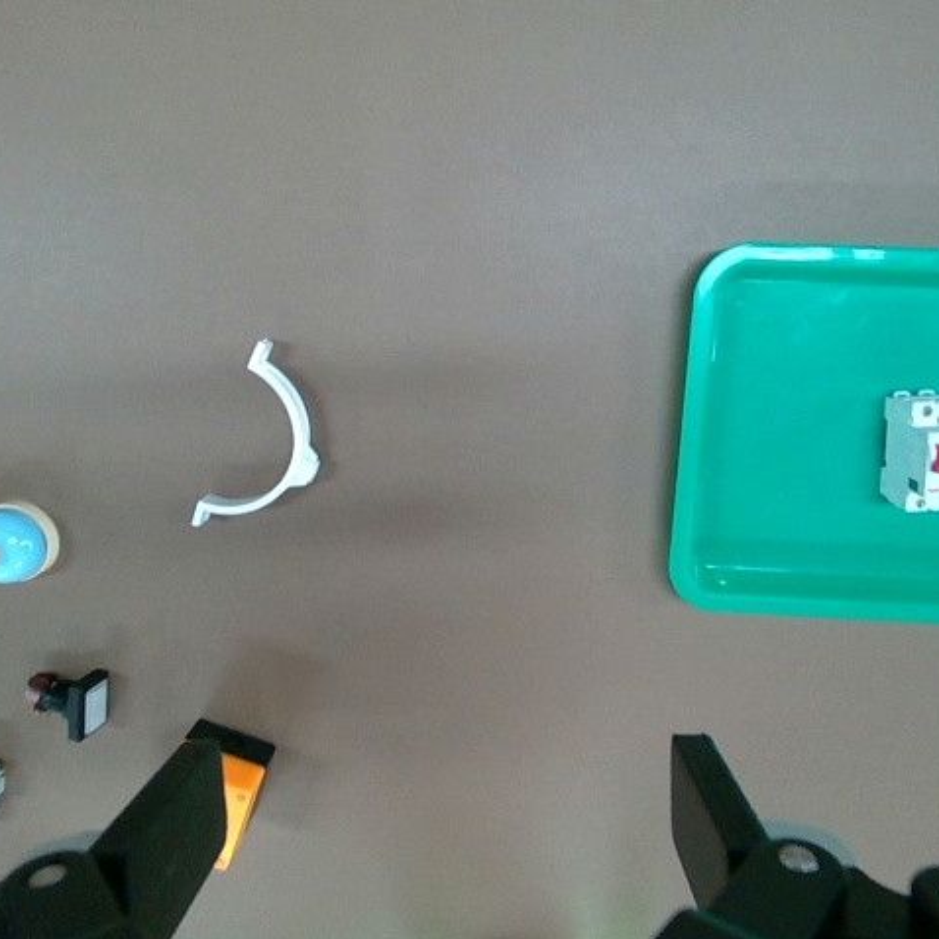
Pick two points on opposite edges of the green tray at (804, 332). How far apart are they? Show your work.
Physical size ≈ 26.3 cm
Edges: (894, 619), (909, 250)
Size in pixels = √((909 − 894)² + (619 − 250)²) = 369 px
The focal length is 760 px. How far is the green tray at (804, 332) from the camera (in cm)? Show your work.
Depth = focal length × physical size / size in pixels = 760 × 26.3 / 369 = 54.2 cm
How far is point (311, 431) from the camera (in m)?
0.58
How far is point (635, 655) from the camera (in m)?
0.61
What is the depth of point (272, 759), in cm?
65.1
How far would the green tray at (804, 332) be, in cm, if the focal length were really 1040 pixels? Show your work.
Depth = focal length × physical size / size in pixels = 1040 × 26.3 / 369 = 74.1 cm
